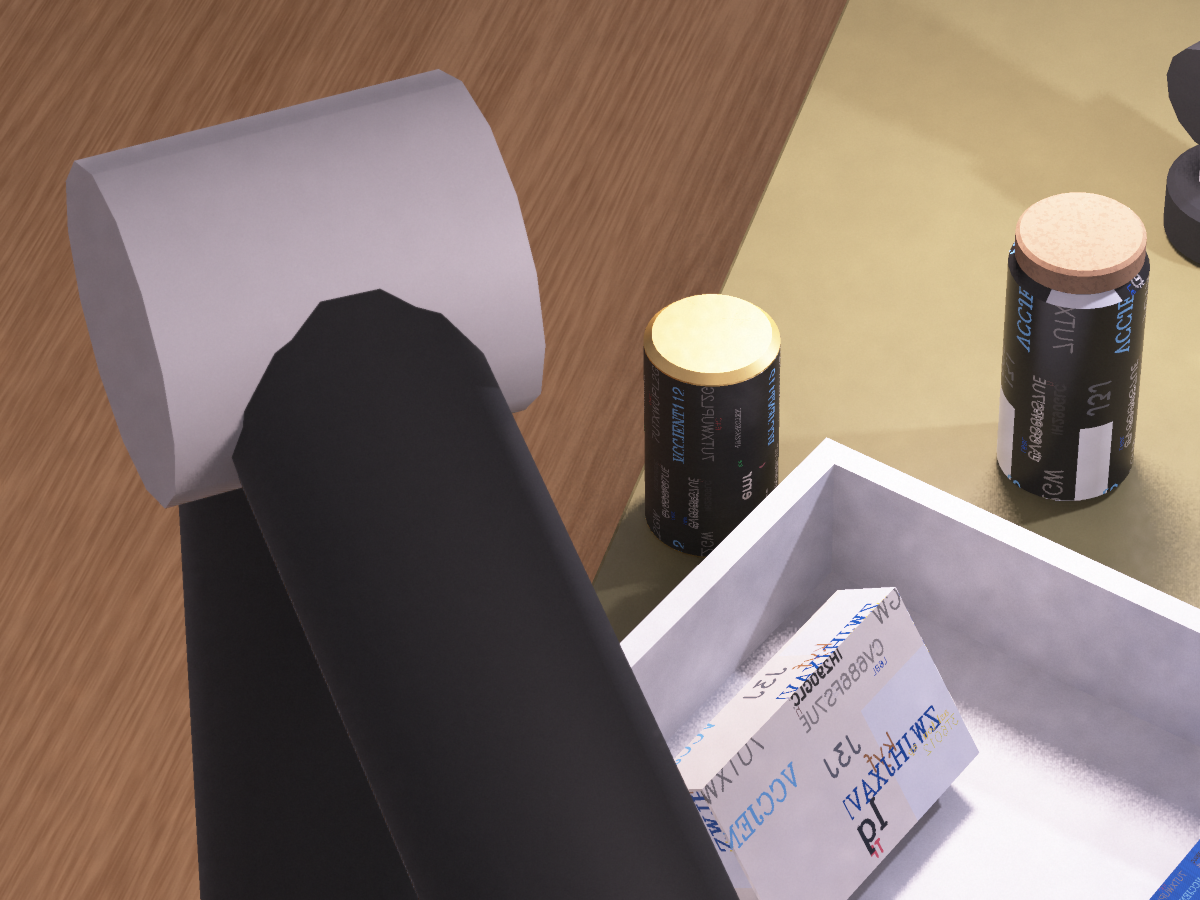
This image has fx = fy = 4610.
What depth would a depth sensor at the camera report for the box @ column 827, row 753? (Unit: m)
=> 2.07 m
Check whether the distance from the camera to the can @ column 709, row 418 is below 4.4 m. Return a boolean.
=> True
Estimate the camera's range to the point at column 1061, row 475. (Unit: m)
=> 2.28 m
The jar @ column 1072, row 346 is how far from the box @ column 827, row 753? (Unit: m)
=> 0.27 m
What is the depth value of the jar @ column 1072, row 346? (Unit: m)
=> 2.23 m
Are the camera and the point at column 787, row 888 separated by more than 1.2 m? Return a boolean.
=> True
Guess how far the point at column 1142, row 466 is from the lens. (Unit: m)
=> 2.32 m
